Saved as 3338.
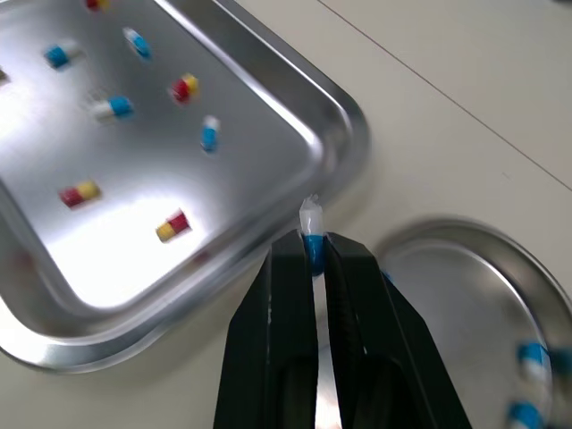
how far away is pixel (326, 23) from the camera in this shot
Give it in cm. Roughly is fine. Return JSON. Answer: {"result_cm": 29}
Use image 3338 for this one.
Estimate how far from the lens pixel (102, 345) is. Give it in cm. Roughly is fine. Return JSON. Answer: {"result_cm": 14}
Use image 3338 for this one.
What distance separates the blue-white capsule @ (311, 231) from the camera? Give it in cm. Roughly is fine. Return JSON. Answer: {"result_cm": 10}
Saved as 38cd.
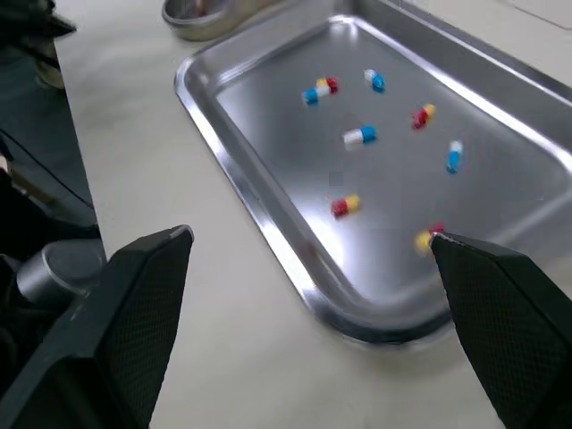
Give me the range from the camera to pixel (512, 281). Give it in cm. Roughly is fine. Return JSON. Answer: {"result_cm": 7}
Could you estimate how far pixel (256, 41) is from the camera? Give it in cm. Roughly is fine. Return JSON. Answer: {"result_cm": 33}
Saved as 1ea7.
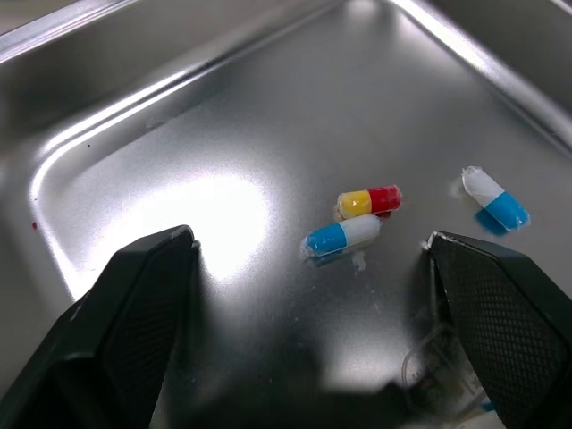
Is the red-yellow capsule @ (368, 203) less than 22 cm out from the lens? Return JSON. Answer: {"result": true}
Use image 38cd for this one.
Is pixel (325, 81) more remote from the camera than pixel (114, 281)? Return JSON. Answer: {"result": true}
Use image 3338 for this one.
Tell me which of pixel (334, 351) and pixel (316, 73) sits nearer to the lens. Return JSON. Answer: {"result": "pixel (334, 351)"}
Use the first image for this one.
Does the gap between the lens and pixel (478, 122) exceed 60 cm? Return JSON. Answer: {"result": false}
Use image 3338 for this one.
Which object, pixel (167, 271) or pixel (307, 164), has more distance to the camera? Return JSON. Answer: {"result": "pixel (307, 164)"}
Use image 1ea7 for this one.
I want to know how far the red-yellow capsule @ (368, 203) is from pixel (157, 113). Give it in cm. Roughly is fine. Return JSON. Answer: {"result_cm": 8}
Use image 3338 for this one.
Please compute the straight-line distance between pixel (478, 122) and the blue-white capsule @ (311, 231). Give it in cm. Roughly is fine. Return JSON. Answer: {"result_cm": 22}
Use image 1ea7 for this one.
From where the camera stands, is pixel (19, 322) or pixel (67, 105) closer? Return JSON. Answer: {"result": "pixel (19, 322)"}
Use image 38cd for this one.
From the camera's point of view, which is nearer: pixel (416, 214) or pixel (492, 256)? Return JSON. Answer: {"result": "pixel (492, 256)"}
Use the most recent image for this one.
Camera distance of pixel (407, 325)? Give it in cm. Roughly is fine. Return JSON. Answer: {"result_cm": 10}
